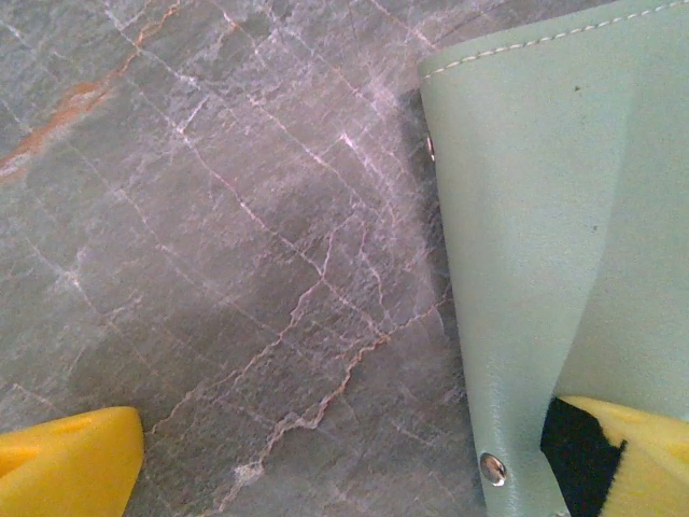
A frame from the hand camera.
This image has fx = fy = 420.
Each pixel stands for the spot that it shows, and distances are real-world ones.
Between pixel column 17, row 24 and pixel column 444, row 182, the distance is 94 mm.
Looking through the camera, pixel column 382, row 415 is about 99 mm away.
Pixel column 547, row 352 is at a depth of 87 mm.
